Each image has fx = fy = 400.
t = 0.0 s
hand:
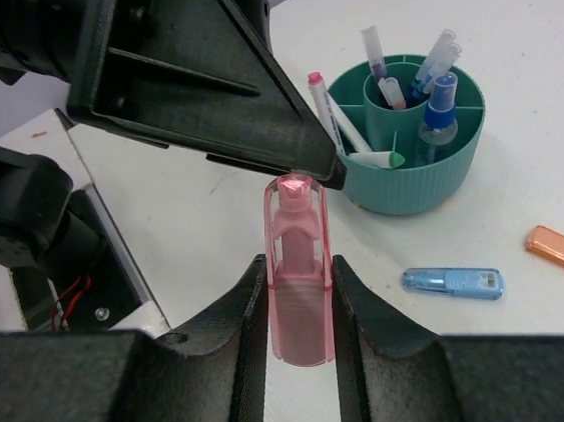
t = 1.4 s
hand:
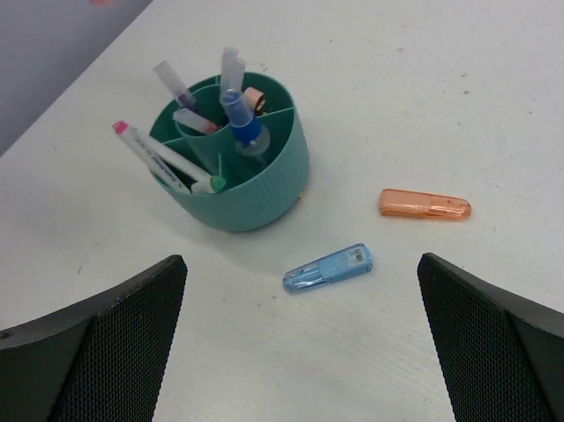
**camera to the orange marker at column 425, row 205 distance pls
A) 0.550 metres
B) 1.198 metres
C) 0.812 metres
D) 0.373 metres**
D

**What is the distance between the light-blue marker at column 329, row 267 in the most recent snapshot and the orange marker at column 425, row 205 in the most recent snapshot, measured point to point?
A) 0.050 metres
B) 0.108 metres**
B

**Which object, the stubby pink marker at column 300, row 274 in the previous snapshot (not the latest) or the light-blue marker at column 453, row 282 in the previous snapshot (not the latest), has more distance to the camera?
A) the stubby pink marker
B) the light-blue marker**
B

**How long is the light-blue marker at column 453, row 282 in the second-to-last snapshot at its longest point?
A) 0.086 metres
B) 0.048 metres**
A

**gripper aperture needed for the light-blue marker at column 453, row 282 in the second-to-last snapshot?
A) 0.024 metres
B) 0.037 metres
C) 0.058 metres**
A

